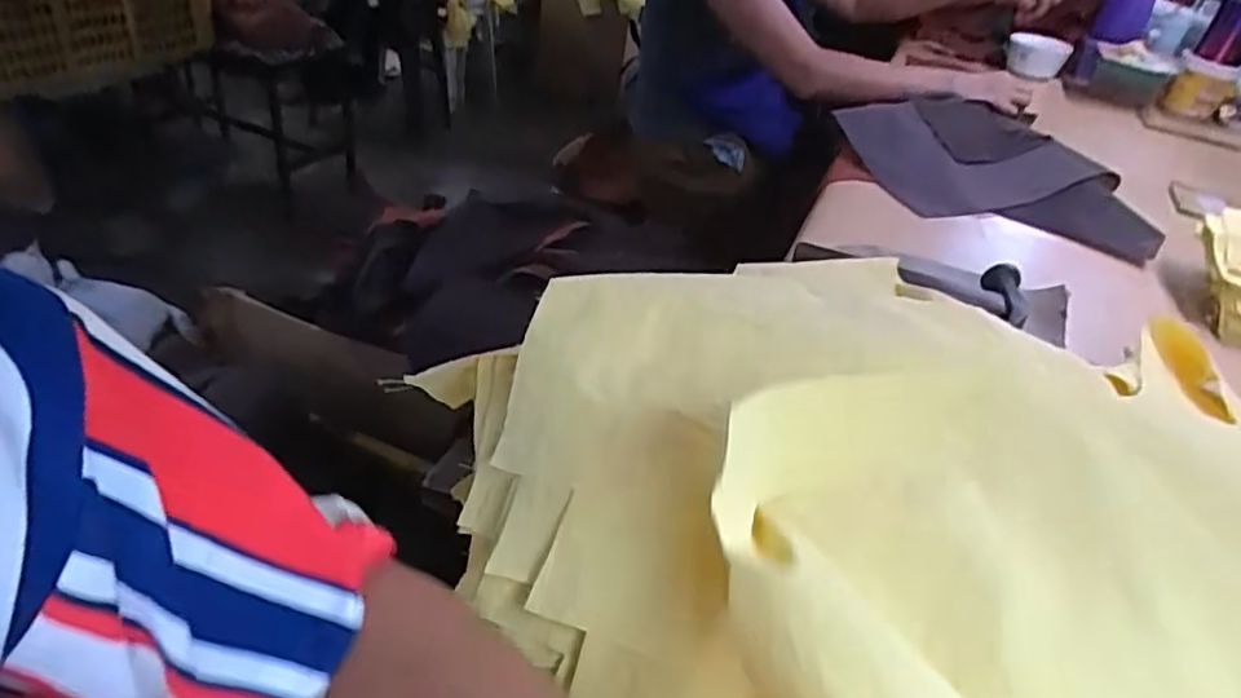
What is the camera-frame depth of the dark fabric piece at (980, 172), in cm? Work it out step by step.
Edges: (861, 161), (1158, 229)
Actual size across the line of sight ≈ 37.9 cm
Size in the image = √((1158 − 861)² + (229 − 161)²) = 305 px
Focal length ≈ 750 px
Distance from the camera = focal length × actual size ÷ size in the image = 750 × 37.9 ÷ 305 = 93.2 cm
